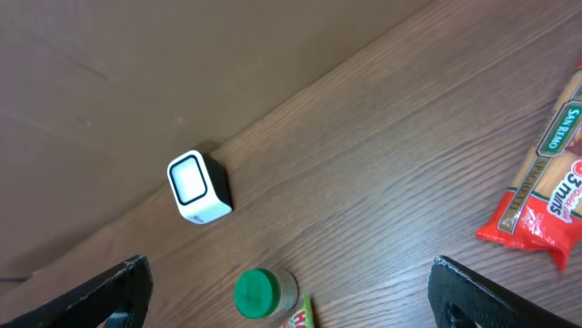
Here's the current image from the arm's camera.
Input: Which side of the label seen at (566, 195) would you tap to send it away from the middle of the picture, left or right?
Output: left
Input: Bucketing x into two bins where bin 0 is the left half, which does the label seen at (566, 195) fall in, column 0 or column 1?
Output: column 1
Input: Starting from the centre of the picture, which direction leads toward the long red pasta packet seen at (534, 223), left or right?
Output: right
